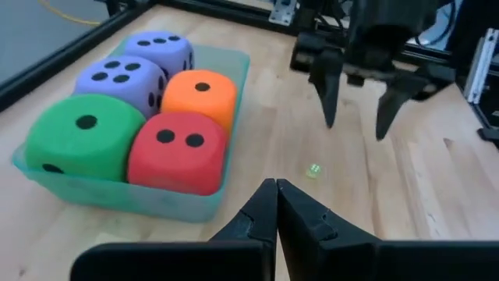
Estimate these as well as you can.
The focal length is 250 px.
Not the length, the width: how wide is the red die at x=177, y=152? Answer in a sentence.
Width-wise, the red die at x=177, y=152 comes in at 7.9 cm.
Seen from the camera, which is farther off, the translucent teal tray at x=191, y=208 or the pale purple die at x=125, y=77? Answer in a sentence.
Of the translucent teal tray at x=191, y=208 and the pale purple die at x=125, y=77, the camera is farther from the pale purple die.
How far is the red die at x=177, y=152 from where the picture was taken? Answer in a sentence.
The red die at x=177, y=152 sits 21.5 cm from the camera.
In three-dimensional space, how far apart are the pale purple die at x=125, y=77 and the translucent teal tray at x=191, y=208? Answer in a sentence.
From the pale purple die at x=125, y=77 to the translucent teal tray at x=191, y=208 it is 15.5 cm.
